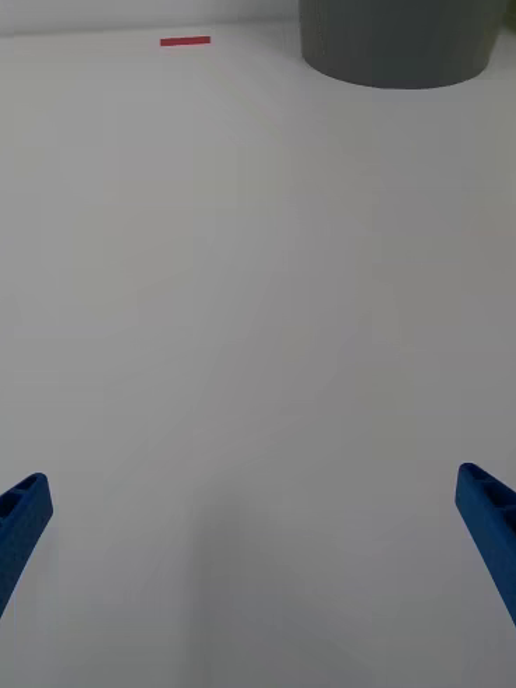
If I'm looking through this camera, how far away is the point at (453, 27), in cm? Measured from the camera, the point at (453, 27) is 37.7 cm away.
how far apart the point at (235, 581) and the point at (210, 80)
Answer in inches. The estimated distance from the point at (210, 80) to the point at (235, 581) is 14.9 in.
